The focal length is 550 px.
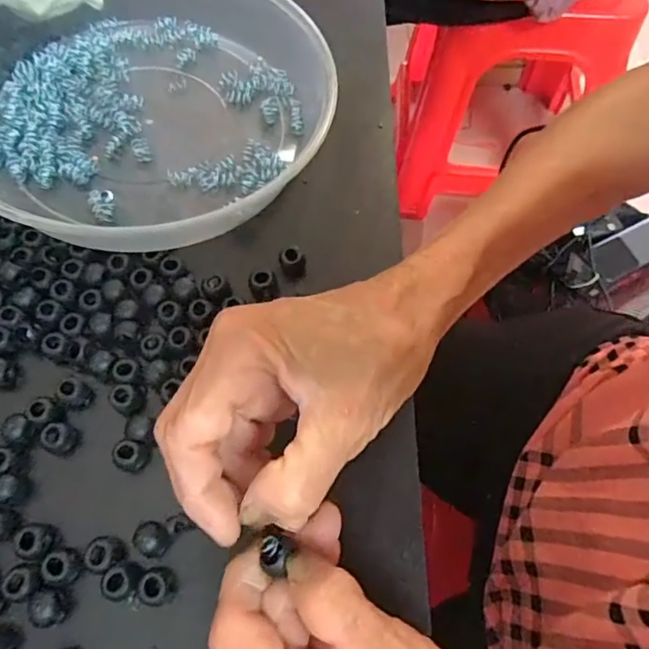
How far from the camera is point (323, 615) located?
0.645 ft

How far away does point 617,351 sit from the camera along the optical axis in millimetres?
421

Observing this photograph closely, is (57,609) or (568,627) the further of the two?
(568,627)

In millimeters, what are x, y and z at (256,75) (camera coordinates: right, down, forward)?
(-46, -171, 369)

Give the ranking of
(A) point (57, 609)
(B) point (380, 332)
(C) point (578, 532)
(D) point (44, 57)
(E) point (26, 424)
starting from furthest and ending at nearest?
(D) point (44, 57)
(C) point (578, 532)
(E) point (26, 424)
(A) point (57, 609)
(B) point (380, 332)

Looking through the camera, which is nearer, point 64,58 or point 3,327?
point 3,327

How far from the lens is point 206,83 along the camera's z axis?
0.37 metres

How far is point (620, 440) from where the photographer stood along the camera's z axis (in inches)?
11.18

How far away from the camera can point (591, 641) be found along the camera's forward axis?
268 mm

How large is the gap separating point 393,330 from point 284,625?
120mm

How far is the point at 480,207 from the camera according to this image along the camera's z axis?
24.5 cm

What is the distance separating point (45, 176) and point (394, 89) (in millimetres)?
1158

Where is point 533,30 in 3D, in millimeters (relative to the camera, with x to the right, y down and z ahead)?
(325, -458, 839)

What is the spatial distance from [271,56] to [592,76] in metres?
0.72

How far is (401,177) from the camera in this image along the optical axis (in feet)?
3.71

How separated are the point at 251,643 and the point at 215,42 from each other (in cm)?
36.2

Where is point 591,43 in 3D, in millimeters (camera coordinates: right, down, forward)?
(414, -437, 838)

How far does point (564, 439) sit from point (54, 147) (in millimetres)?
367

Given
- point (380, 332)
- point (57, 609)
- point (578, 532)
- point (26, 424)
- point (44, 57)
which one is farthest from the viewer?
point (44, 57)

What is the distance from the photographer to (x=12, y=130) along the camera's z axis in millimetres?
326

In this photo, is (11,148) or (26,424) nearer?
(26,424)

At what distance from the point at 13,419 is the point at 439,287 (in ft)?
0.71

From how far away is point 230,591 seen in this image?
214 millimetres
